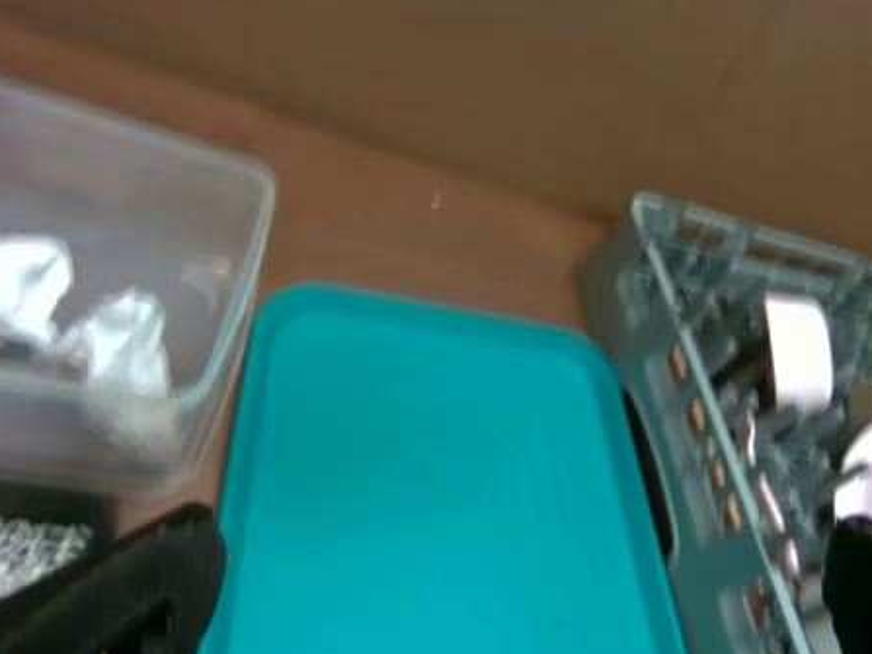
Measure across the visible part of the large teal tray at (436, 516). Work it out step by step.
True span ≈ 30.0 cm
Edges: (229, 475), (638, 475)
Span in the image = 638 − 229 = 409 px
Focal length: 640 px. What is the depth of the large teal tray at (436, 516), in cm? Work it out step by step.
Distance from the camera = focal length × true span / span in the image = 640 × 30.0 / 409 = 46.9 cm
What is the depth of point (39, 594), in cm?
6.5
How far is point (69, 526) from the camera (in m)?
0.334
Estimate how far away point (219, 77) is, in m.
0.590
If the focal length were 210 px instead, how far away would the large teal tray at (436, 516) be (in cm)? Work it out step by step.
Distance from the camera = focal length × true span / span in the image = 210 × 30.0 / 409 = 15.4 cm
